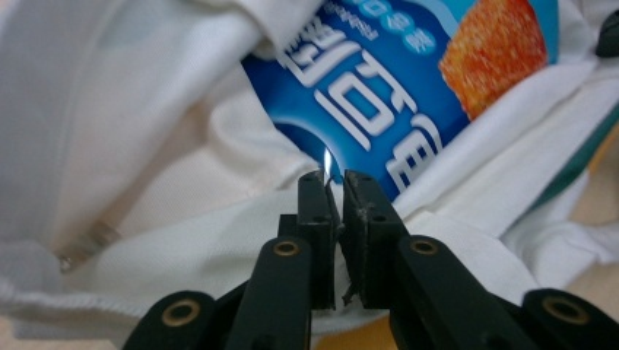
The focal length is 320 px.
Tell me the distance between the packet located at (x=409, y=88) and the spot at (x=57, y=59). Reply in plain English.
Measured in 3D, the distance from the packet located at (x=409, y=88) to the spot at (x=57, y=59) is 5.4 in.
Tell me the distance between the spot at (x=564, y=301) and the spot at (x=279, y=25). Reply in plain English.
Measured in 3D, the distance from the spot at (x=564, y=301) to the spot at (x=279, y=25) is 5.3 in.
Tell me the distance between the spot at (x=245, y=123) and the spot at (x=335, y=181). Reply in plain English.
Measured in 3D, the distance from the spot at (x=245, y=123) to the spot at (x=335, y=181) is 1.8 in.
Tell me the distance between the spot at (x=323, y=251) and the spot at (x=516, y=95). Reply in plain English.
Measured in 3D, the distance from the spot at (x=323, y=251) to the spot at (x=516, y=95) is 4.6 in.
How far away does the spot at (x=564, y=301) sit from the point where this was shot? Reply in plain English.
The spot at (x=564, y=301) appears at a camera distance of 2.2 in.
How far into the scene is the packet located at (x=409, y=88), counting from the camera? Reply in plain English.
Along the camera's viewing axis, the packet located at (x=409, y=88) is 5.9 in out.
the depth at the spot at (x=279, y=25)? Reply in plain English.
The camera's distance to the spot at (x=279, y=25) comes out to 5.4 in.
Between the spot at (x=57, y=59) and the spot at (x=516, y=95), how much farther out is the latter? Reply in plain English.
In this image, the spot at (x=516, y=95) is behind the spot at (x=57, y=59) by roughly 1.5 in.
